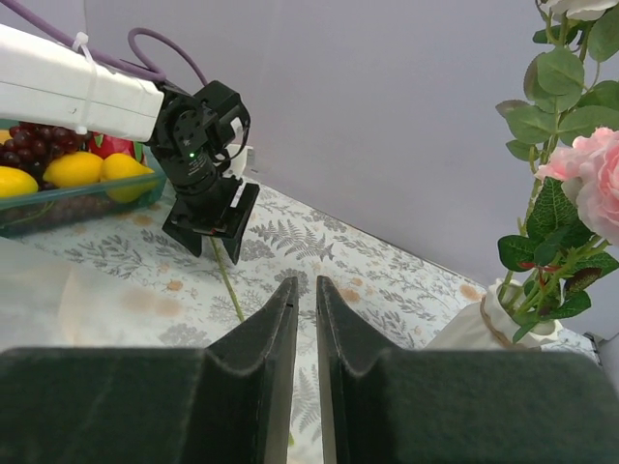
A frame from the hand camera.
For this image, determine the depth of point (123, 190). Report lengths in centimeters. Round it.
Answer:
58 centimeters
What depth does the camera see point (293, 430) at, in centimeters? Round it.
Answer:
44 centimeters
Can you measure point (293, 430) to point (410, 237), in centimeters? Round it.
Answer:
45 centimeters
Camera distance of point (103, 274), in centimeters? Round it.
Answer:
52 centimeters
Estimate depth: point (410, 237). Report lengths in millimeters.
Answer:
765 millimeters
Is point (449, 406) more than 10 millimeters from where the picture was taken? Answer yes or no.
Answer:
yes
